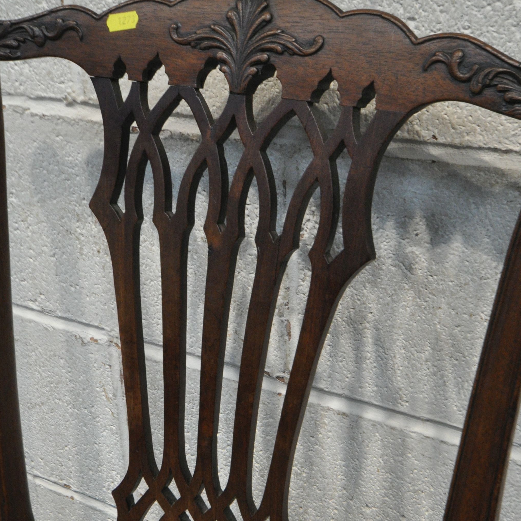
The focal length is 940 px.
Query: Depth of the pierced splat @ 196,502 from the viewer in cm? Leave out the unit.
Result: 76.6
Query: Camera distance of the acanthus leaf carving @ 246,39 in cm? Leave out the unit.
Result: 65.4
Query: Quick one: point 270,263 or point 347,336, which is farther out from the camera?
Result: point 347,336
